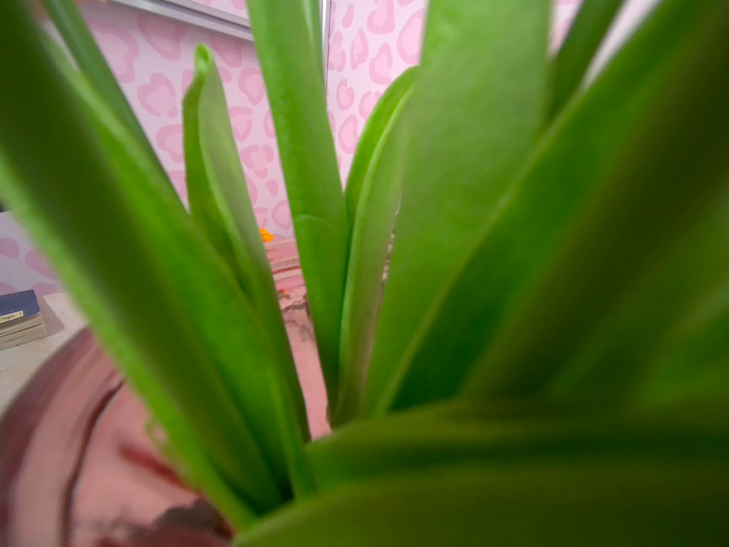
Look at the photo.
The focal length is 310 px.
camera range to the spot at pixel (x=15, y=338): 33.4 cm.
the spot at pixel (x=364, y=52) to the spot at pixel (x=174, y=22) depth separation: 10.0 cm.
farther of the spot at pixel (x=330, y=37) and the spot at pixel (x=218, y=28): The spot at pixel (x=330, y=37).
depth margin the spot at pixel (x=337, y=107) over the spot at pixel (x=295, y=214): 58.1 cm.
